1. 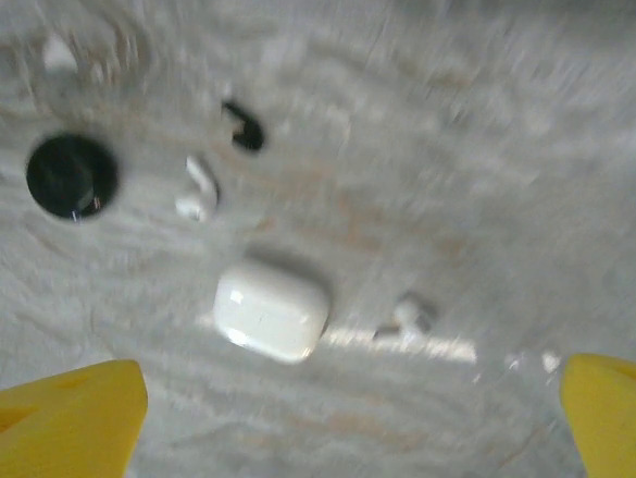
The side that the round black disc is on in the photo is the left.
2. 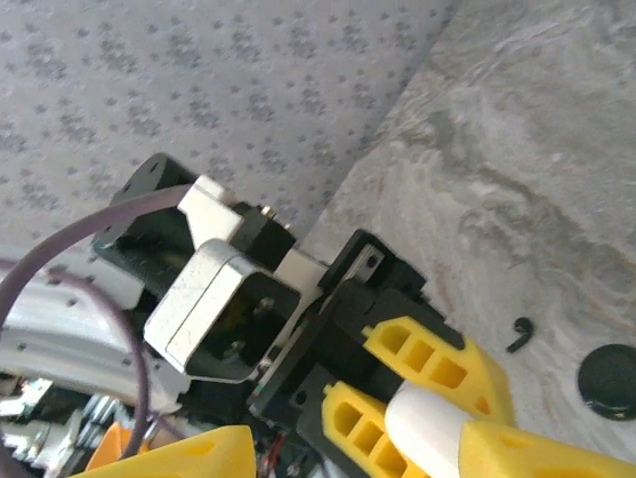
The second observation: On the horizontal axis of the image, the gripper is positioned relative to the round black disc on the left.
